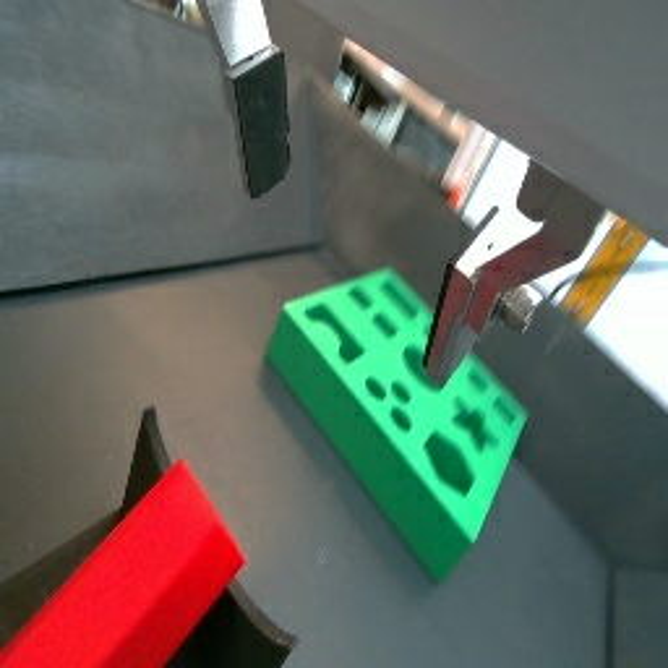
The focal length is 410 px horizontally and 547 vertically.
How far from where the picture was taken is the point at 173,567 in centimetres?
16.5

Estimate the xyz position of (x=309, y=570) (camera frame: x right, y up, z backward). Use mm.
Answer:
(-13, -130, -297)

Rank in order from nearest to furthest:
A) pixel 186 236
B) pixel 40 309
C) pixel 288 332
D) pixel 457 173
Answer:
pixel 40 309 → pixel 288 332 → pixel 186 236 → pixel 457 173

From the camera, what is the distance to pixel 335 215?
630mm

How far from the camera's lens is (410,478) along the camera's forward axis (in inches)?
13.52

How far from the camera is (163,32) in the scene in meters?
0.44

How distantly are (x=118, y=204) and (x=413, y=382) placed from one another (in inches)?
12.45

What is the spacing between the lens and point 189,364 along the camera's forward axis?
36.2 centimetres

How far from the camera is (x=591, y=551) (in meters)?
0.48

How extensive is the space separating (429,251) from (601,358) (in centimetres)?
23.0

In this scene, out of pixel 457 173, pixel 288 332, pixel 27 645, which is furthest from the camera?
pixel 457 173

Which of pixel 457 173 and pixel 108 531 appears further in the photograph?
pixel 457 173

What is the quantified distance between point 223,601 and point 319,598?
0.337ft

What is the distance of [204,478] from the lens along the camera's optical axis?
0.992 feet

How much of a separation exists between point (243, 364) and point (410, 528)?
0.19 metres

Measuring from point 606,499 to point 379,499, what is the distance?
30.6 centimetres

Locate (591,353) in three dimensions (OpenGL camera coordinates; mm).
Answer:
(315, -18, -481)

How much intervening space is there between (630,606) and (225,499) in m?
0.43

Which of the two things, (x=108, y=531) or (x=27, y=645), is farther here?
(x=108, y=531)

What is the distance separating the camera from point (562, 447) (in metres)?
0.50

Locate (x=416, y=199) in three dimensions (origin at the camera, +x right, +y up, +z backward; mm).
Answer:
(127, 142, -574)

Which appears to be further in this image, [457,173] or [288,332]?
[457,173]

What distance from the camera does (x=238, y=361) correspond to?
39.6cm
